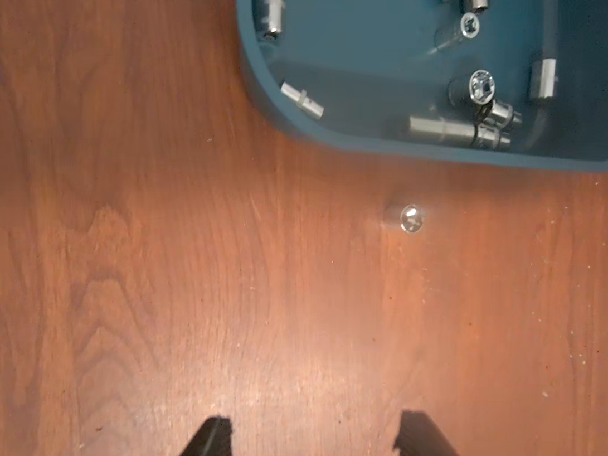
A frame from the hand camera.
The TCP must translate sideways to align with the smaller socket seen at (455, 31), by 8.3 centimetres to the right.
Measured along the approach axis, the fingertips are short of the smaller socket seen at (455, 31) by 18.8 centimetres.
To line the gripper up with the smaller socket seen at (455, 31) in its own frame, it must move 7.6 centimetres up.
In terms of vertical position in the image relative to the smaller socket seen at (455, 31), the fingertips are further down.
